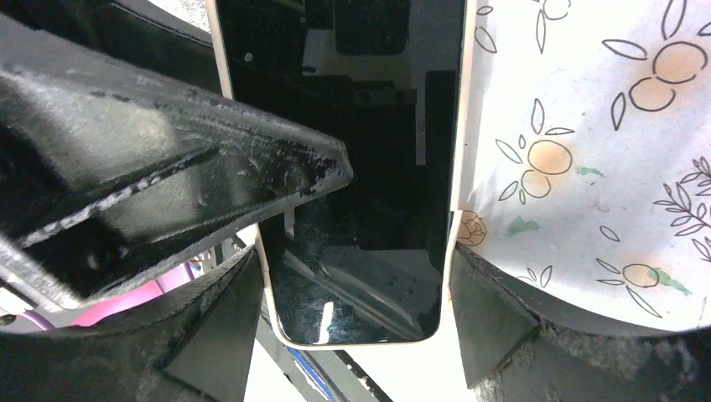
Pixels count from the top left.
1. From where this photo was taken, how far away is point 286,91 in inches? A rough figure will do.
About 5 inches
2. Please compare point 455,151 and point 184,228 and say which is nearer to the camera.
Point 184,228
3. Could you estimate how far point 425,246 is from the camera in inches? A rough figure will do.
About 5 inches
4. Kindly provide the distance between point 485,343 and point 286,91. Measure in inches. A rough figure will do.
About 4 inches
